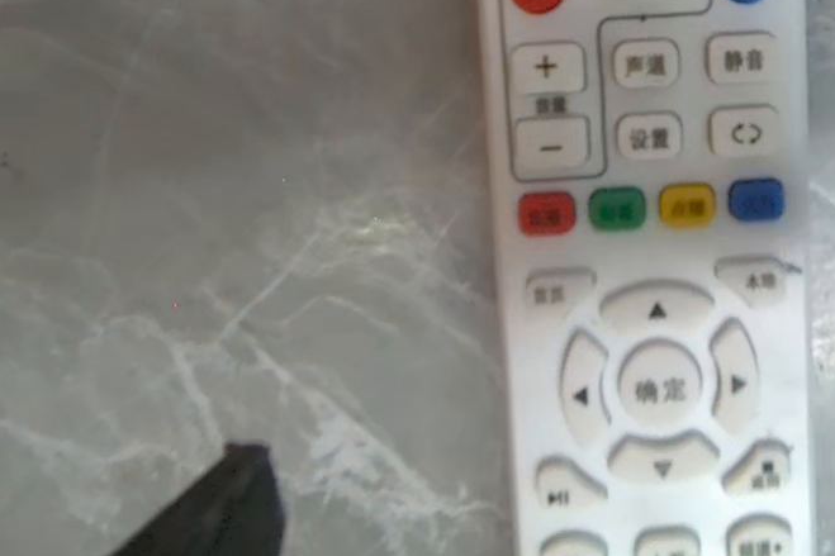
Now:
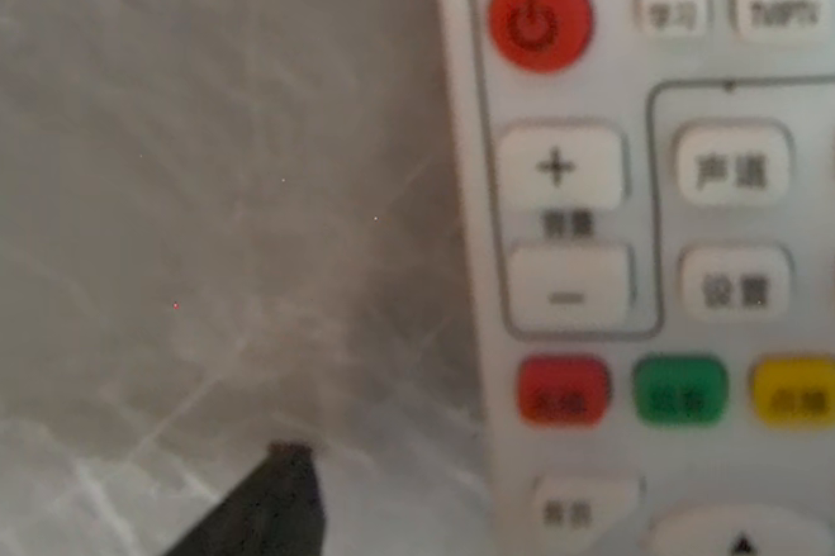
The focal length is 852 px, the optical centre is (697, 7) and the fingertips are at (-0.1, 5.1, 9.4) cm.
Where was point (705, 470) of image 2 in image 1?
[634, 259]
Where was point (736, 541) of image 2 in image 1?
[653, 308]
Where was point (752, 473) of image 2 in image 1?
[662, 259]
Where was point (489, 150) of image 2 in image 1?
[505, 60]
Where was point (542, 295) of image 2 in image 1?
[536, 148]
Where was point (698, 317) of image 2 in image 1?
[628, 156]
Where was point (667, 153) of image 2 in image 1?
[608, 58]
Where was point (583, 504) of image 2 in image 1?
[558, 288]
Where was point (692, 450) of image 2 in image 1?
[625, 246]
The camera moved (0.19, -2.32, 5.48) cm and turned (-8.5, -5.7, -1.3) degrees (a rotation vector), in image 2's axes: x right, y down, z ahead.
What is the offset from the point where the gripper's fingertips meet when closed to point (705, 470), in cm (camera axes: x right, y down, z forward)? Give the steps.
In image 1: (634, 259)
Lens distortion: small
With the camera's turn undone = (634, 259) rotated by (8.5, 5.7, 1.3) degrees = (716, 125)
Parallax in y = 125 - 470 = -345 px
Pixels from centre = 125 - 7 = 118 px
Depth = (focal length * move down - pixels from centre * move ahead) / parallax = (852 * (-2.32) - 118 * 5.48) / (-345) = (-1976.64 - 646.64) / (-345) = -2623.28 / (-345) = 7.6 cm
Right of the camera ≈ 0.1 cm
Down from the camera ≈ 3.9 cm
Offset = (right, down, depth) - fingertips = (0.1, 3.9, 7.6) - (-0.1, 5.1, 9.4) = (0.2, -1.2, -1.8) cm
Between the fingers? no
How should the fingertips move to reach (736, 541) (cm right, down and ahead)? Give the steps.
In image 1: (653, 308)
Lens distortion: small
With the camera's turn undone = (653, 308) rotated by (8.5, 5.7, 1.3) degrees = (733, 172)
Parallax in y = 172 - 541 = -369 px
Pixels from centre = 172 - 7 = 165 px
Depth = (focal length * move down - pixels from centre * move ahead) / parallax = (852 * (-2.32) - 165 * 5.48) / (-369) = (-1976.64 - 904.2) / (-369) = -2880.84 / (-369) = 7.8 cm
Right of the camera ≈ 0.4 cm
Down from the camera ≈ 4.6 cm
Offset = (right, down, depth) - fingertips = (0.4, 4.6, 7.8) - (-0.1, 5.1, 9.4) = (0.5, -0.5, -1.6) cm
Between the fingers? maybe
